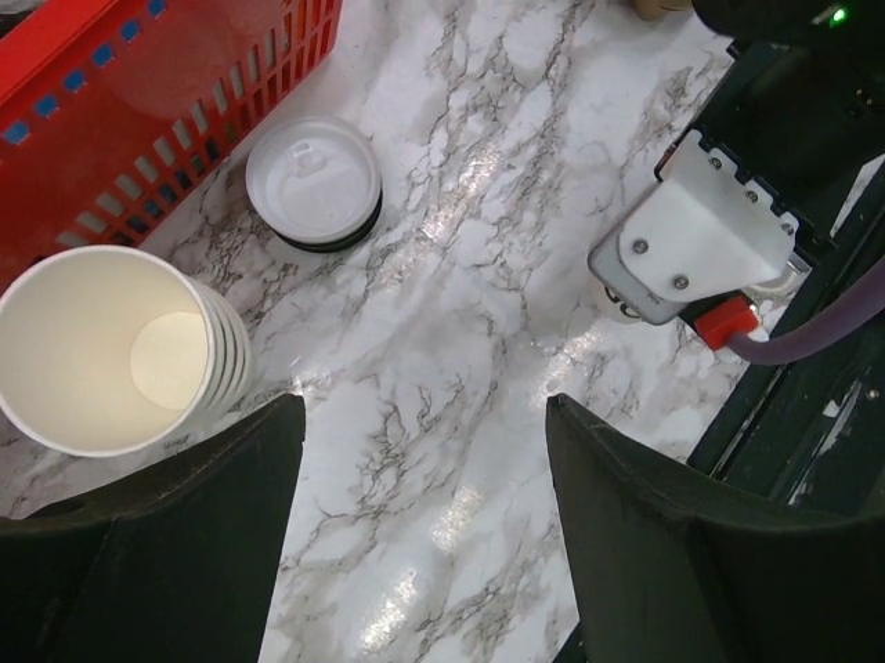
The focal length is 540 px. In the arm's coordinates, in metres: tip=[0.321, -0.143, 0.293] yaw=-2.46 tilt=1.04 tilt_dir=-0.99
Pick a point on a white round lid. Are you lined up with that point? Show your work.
White round lid: at (311, 169)
Going straight down, the gripper lands at: (378, 417)
Error right in the picture ≈ -0.053 m
Error up in the picture ≈ 0.178 m
Picture right, in the arm's axes = (cos(yaw), sin(yaw)) = (cos(-2.46), sin(-2.46)) = (-0.777, -0.630)
Picture up, in the arm's axes = (-sin(yaw), cos(yaw)) = (0.630, -0.777)
Move = error right × picture right + error up × picture up = -0.053 × (-0.777, -0.630) + 0.178 × (0.630, -0.777) = (0.153, -0.105) m
New position = tip + move = (0.321, -0.143) + (0.153, -0.105) = (0.474, -0.248) m
Distance to move = √(0.153² + (-0.105)²) = 0.186 m
Lined up (within 0.02 m)? 0.186 ≥ 0.02, so no
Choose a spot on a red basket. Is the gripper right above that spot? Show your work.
Red basket: at (127, 95)
Going straight down, the gripper lands at: (378, 417)
Error right in the picture ≈ -0.127 m
Error up in the picture ≈ 0.150 m
Picture right, in the arm's axes = (cos(yaw), sin(yaw)) = (cos(-2.46), sin(-2.46)) = (-0.777, -0.630)
Picture up, in the arm's axes = (-sin(yaw), cos(yaw)) = (0.630, -0.777)
Move = error right × picture right + error up × picture up = -0.127 × (-0.777, -0.630) + 0.150 × (0.630, -0.777) = (0.193, -0.037) m
New position = tip + move = (0.321, -0.143) + (0.193, -0.037) = (0.514, -0.180) m
Distance to move = √(0.193² + (-0.037)²) = 0.197 m
Lined up (within 0.02 m)? 0.197 ≥ 0.02, so no
